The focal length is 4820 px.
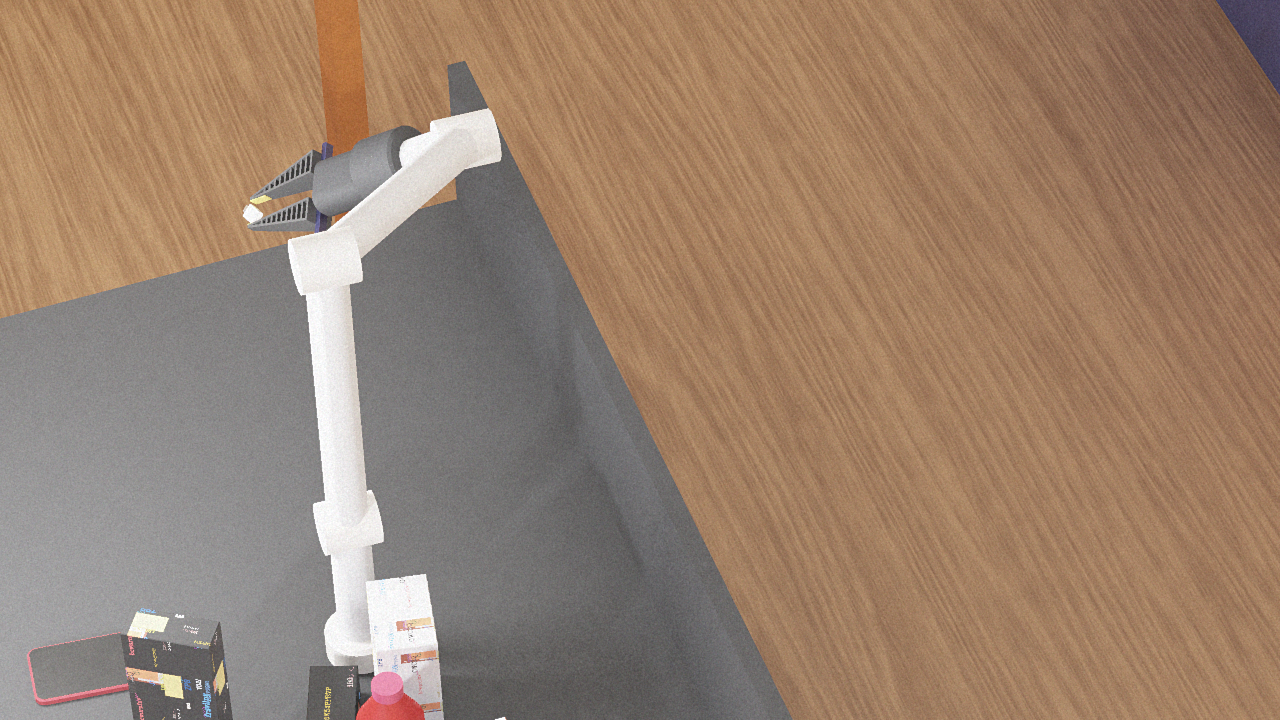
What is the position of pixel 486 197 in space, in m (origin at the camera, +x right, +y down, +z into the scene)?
(-0.162, -0.172, 5.089)

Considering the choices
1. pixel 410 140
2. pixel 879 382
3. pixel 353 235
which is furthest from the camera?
pixel 879 382

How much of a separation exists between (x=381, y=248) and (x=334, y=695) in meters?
0.665

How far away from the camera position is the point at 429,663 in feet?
15.098

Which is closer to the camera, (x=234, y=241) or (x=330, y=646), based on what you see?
(x=330, y=646)

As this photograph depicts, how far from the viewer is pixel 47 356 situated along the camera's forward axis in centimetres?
507.6

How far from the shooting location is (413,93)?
6241mm

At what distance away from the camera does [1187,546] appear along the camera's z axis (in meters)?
5.658

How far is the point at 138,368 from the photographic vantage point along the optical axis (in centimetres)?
506.0

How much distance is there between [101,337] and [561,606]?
62.6 centimetres

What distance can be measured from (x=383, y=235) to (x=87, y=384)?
70.8 cm

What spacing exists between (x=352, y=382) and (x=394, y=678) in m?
0.284

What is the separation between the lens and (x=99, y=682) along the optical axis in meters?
4.747

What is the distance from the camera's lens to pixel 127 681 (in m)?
4.747

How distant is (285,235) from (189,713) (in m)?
1.527

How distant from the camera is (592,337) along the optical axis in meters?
4.817

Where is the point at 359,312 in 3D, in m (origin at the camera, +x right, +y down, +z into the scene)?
(-0.297, -0.050, 5.111)

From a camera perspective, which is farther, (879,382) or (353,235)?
(879,382)

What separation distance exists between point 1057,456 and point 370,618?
1.366 metres

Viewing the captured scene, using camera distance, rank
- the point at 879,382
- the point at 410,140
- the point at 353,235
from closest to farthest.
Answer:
the point at 353,235 < the point at 410,140 < the point at 879,382

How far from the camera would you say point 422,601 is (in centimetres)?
462.1

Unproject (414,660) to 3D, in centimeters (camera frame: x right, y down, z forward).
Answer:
(-21.5, 28.7, 459.5)

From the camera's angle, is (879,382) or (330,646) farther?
(879,382)
